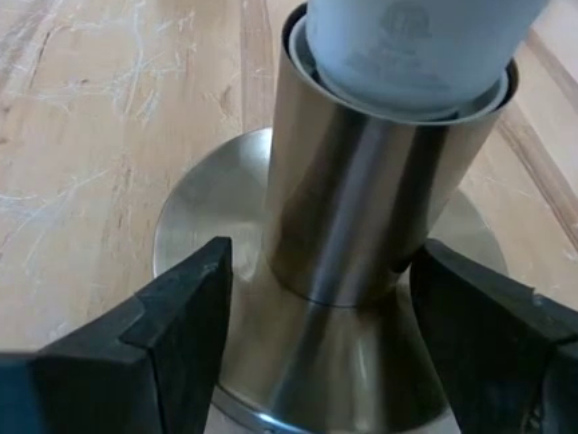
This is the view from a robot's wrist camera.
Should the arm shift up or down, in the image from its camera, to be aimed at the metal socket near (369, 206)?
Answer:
up
